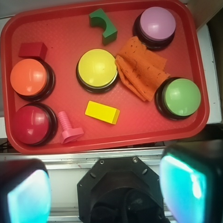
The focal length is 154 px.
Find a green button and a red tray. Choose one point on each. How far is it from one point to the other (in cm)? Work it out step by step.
Green button: at (182, 97), depth ≈ 27.9 cm
Red tray: at (7, 83), depth ≈ 29.5 cm
Gap in the image plane ≈ 33.7 cm
Depth gap = 29.5 − 27.9 = 1.6 cm
Distance = √(gap in the image plane² + depth gap²) = √(33.7² + 1.6²) = 33.7 cm
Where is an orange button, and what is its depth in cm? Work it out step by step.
Location: (28, 76)
Opposite edges: (15, 90), (41, 64)
Size in pixels = √((41 − 15)² + (90 − 64)²) = 37 px
Actual size ≈ 6.8 cm
Distance from the camera = focal length × actual size ÷ size in pixels = 154 × 6.8 ÷ 37 = 28.3 cm
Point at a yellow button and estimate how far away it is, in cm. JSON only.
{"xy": [97, 69], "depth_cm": 27.3}
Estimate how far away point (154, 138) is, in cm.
29.7
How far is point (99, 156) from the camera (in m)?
0.297
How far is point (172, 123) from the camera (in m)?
0.310
